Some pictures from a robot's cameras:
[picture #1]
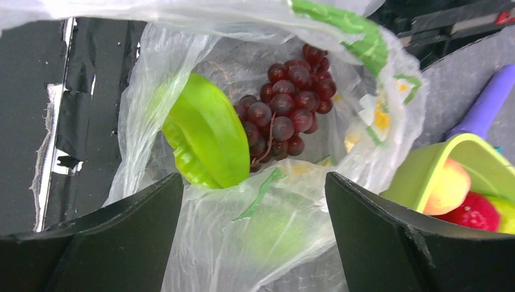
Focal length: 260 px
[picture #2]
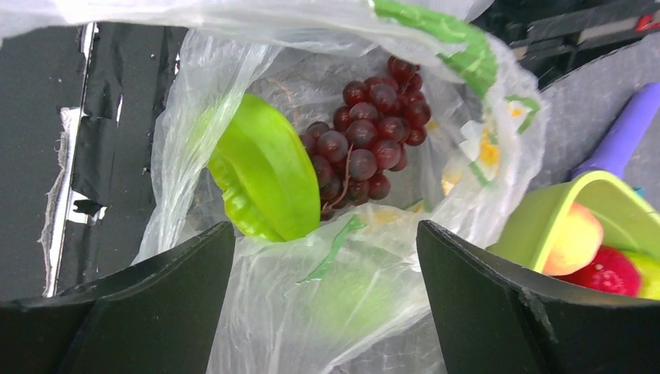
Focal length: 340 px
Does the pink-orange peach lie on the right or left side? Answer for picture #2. right
